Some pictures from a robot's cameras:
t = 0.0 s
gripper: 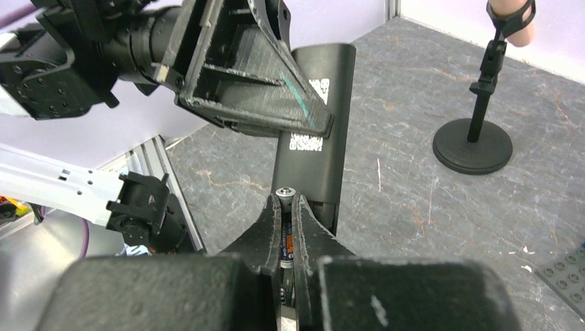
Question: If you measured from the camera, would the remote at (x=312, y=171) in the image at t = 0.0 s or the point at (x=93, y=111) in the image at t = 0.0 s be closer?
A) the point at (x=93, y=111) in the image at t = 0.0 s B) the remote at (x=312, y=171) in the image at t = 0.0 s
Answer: B

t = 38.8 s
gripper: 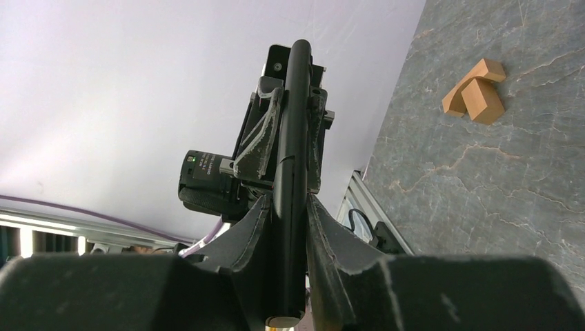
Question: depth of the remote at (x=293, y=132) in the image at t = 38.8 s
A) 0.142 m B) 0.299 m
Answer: A

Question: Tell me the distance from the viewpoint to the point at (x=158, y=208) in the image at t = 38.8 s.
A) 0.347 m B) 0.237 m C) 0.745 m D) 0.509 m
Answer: C

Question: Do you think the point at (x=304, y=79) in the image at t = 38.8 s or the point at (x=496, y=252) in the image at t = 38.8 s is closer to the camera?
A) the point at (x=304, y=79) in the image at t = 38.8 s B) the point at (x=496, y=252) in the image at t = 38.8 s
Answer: A

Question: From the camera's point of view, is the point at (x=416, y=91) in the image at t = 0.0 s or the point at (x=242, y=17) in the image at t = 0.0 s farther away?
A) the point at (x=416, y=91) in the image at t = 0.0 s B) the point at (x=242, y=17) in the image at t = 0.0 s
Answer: A

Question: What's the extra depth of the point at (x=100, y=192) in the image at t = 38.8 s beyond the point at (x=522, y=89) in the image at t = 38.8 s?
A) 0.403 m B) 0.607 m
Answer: A

